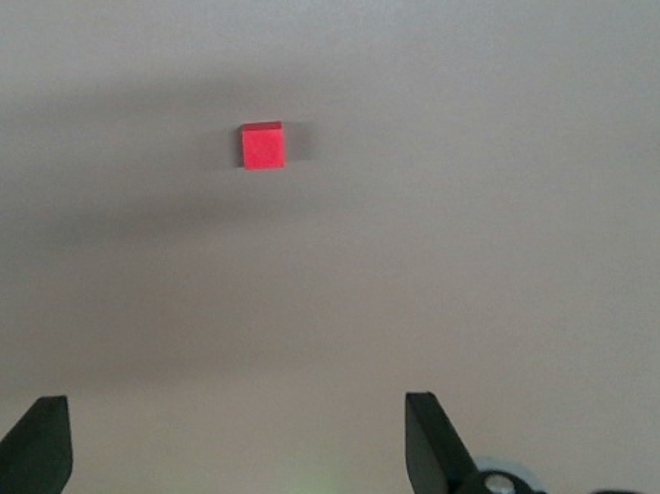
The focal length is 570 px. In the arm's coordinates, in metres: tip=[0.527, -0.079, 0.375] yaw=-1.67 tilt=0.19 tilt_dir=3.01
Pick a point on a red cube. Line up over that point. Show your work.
Red cube: pixel (262, 137)
Where the gripper would land: (262, 147)
Gap right in the picture ≈ -0.001 m
Gap up in the picture ≈ 0.009 m
Picture right, in the arm's axes = (cos(yaw), sin(yaw)) = (cos(-1.67), sin(-1.67)) = (-0.099, -0.995)
Picture up, in the arm's axes = (-sin(yaw), cos(yaw)) = (0.995, -0.099)
Move = gap right × picture right + gap up × picture up = -0.001 × (-0.099, -0.995) + 0.009 × (0.995, -0.099) = (0.009, 0.000) m
New position = tip + move = (0.527, -0.079) + (0.009, 0.000) = (0.536, -0.079) m
Length of the move = √(0.009² + 0.000²) = 0.009 m
Lined up before the move (within 0.02 m)? 0.009 < 0.02, so yes
